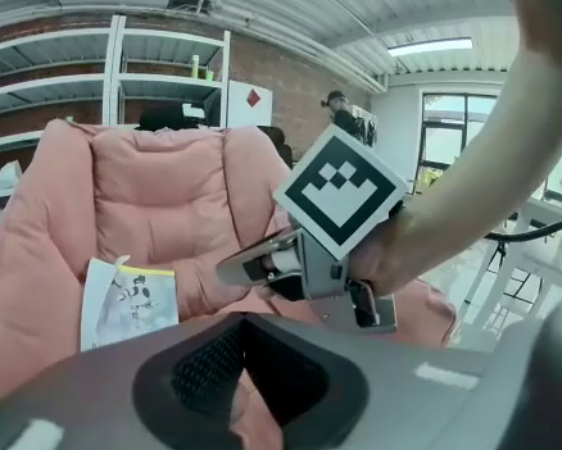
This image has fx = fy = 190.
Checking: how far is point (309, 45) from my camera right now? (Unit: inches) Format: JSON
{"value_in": 92.1}
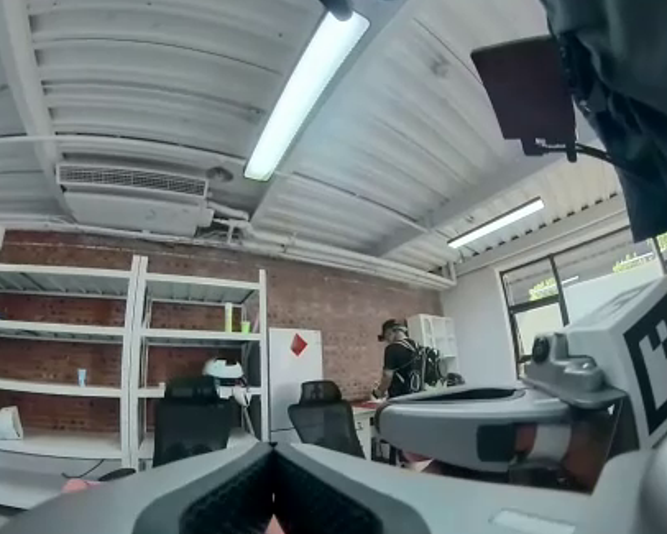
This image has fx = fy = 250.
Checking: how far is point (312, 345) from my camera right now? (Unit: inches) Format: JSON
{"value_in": 86.6}
